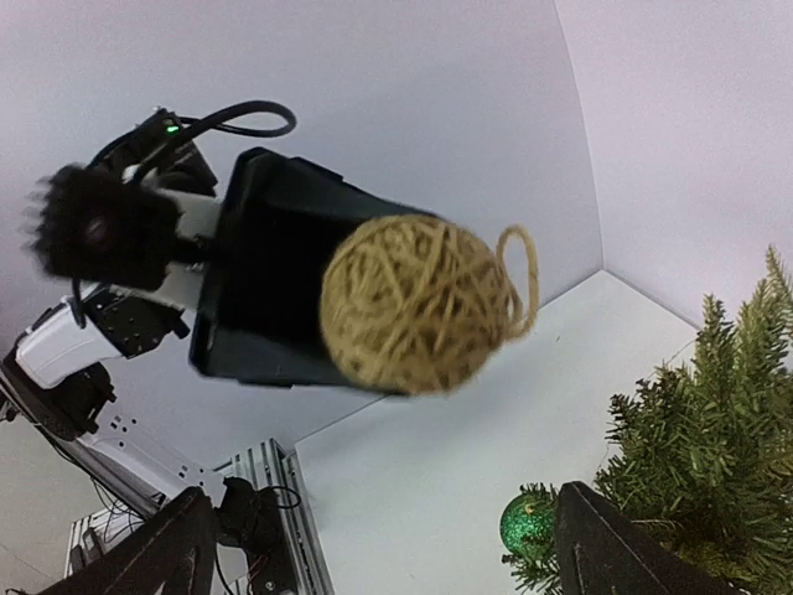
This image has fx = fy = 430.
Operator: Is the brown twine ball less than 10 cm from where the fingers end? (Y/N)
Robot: Y
